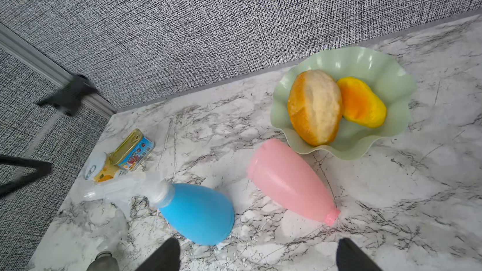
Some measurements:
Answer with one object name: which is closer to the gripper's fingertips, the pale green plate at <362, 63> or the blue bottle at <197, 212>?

the blue bottle

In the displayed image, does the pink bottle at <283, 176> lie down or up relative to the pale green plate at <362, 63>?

down

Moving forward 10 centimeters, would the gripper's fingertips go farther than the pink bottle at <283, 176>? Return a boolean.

false

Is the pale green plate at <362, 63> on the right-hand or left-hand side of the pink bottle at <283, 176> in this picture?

right

